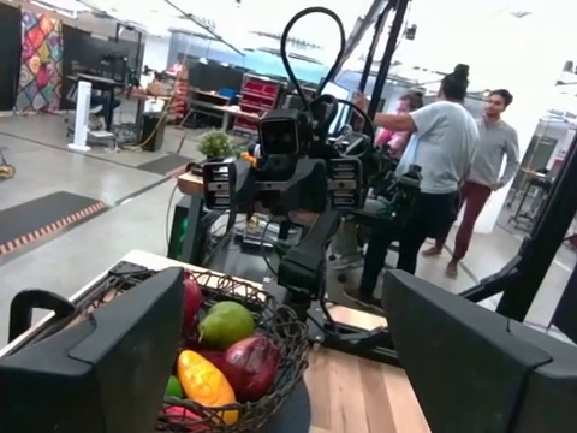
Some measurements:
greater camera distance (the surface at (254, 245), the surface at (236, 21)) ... The surface at (236, 21).
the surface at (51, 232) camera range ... 2.69 meters.
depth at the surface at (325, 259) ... 0.72 meters.
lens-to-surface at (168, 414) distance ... 0.41 meters.
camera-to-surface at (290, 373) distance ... 0.53 meters.
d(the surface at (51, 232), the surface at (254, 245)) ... 1.49 meters.
